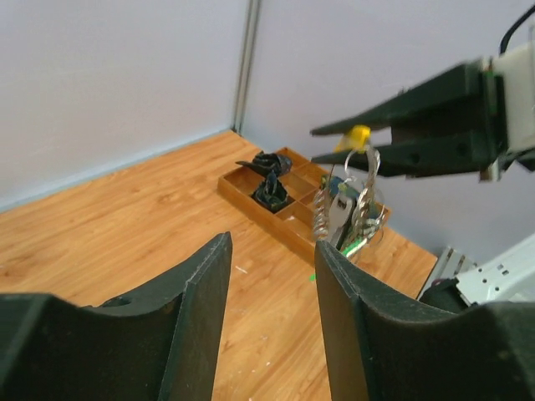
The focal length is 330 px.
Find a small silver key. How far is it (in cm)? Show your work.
Pixel: (343, 205)
Opposite edges: (328, 216), (349, 224)
Span in the image = sqrt((349 - 328)^2 + (224 - 216)^2) = 22 px
Real span ≈ 1.5 cm
Depth = focal length * real span / span in the image = 330 * 1.5 / 22 = 22.5 cm
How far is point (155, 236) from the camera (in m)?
0.67
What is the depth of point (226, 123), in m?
1.07
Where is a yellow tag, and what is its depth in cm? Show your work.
Pixel: (357, 137)
Opposite edges: (352, 148), (353, 127)
Span in the image = sqrt((353 - 352)^2 + (148 - 127)^2) = 21 px
Real span ≈ 1.6 cm
Depth = focal length * real span / span in the image = 330 * 1.6 / 21 = 25.1 cm
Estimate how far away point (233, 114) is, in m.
1.07
